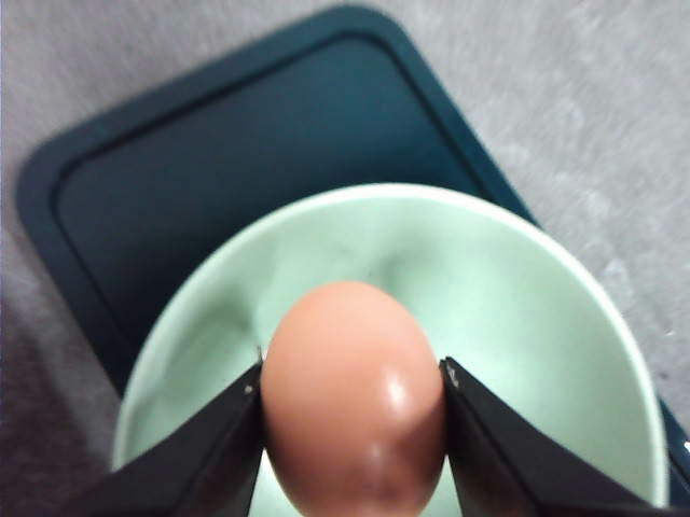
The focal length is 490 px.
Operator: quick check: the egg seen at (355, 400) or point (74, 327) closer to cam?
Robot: The egg seen at (355, 400).
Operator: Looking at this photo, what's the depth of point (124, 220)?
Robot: 17.9 centimetres.
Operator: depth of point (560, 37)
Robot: 22.7 centimetres.
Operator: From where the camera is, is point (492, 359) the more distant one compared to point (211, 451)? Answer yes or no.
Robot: Yes.
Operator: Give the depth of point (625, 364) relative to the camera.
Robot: 13.2 centimetres.
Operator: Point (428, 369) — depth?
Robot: 10.6 centimetres.
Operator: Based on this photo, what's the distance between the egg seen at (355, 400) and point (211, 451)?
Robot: 2.8 centimetres.
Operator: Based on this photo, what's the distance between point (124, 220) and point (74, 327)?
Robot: 4.1 centimetres.
